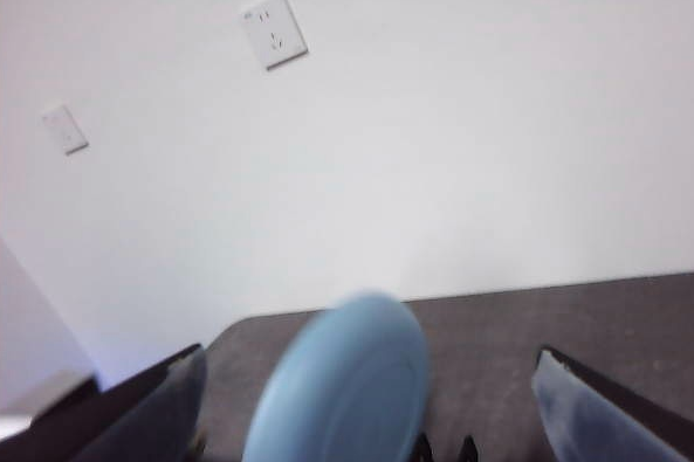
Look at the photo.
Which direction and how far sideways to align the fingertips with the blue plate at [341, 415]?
1.7 centimeters left.
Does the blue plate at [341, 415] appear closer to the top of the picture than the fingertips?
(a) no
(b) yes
a
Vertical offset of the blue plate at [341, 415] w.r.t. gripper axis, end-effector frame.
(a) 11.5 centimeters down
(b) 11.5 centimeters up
a
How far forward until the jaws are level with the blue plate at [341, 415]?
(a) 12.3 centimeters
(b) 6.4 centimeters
a
